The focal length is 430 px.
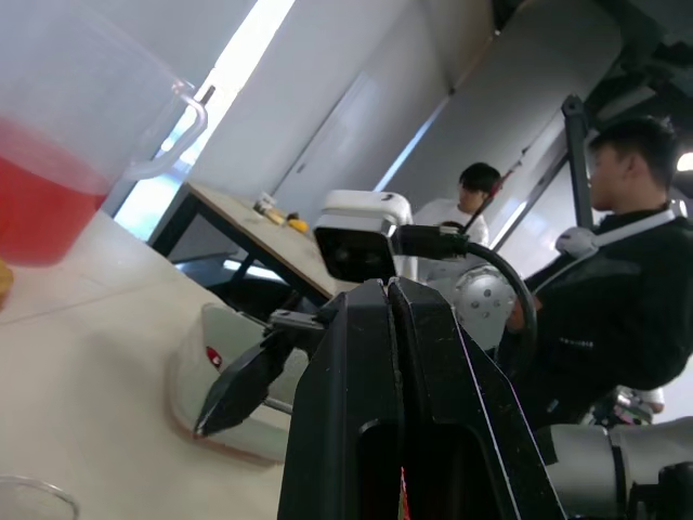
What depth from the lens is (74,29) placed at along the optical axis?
38.9cm

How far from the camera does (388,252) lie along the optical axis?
0.696ft

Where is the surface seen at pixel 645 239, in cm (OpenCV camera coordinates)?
(63.3, -4.7, 90.8)

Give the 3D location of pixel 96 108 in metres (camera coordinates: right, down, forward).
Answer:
(-0.259, -0.156, 0.429)

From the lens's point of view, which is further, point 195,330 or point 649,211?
point 649,211

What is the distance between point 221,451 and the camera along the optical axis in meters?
0.39

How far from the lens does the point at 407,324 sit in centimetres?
7.1

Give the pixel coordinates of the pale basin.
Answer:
(200, 395)

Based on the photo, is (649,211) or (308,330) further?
(649,211)

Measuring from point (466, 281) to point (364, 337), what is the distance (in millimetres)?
257

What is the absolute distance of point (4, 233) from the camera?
41.0 centimetres

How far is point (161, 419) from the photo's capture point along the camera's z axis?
37.4 centimetres

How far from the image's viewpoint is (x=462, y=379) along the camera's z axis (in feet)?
0.20

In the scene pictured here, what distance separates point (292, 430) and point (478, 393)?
0.088 feet

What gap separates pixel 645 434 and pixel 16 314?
0.53m

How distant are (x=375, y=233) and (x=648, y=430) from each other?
0.948ft

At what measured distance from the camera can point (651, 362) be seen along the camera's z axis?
86.9cm
